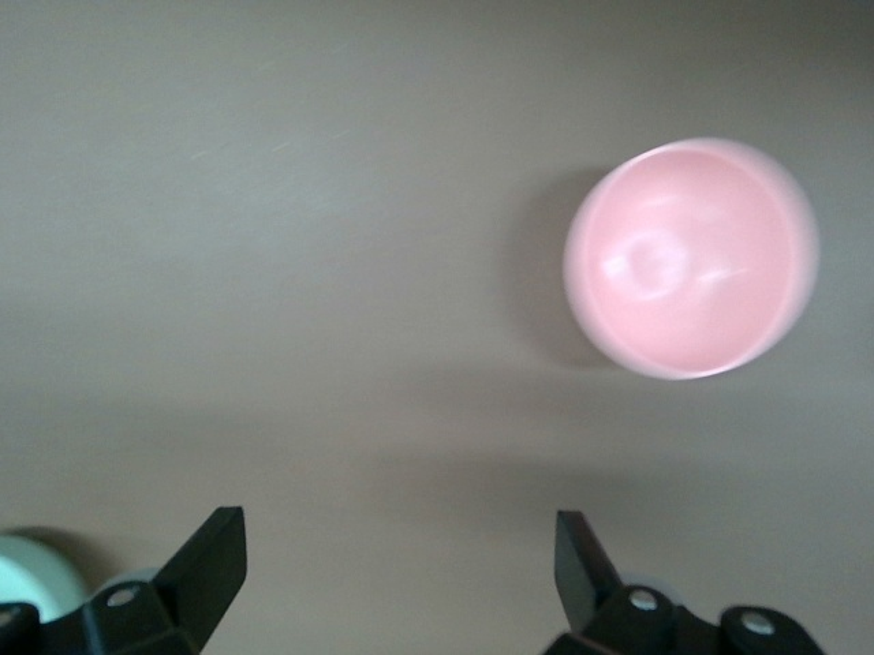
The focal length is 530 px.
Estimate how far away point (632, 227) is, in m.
0.339
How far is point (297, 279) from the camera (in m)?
0.364
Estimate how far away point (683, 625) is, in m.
0.100
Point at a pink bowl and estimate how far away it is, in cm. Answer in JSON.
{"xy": [690, 255], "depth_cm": 34.8}
